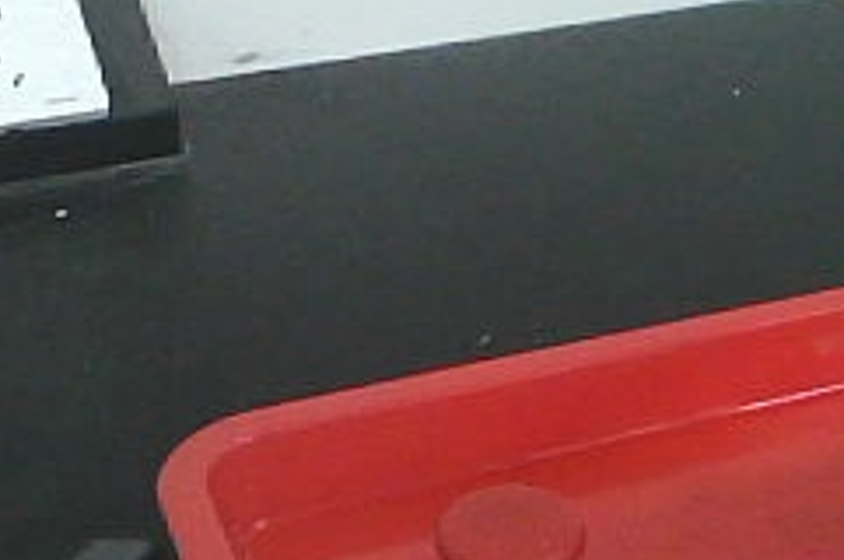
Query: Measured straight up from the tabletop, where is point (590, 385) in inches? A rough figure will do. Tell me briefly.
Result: It's 1 in up.
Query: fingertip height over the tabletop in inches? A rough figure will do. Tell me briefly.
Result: I'd estimate 11 in.
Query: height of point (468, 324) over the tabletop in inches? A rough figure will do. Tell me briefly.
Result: Its height is 0 in.
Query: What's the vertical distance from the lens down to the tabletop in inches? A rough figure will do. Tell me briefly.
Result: It's 14 in up.
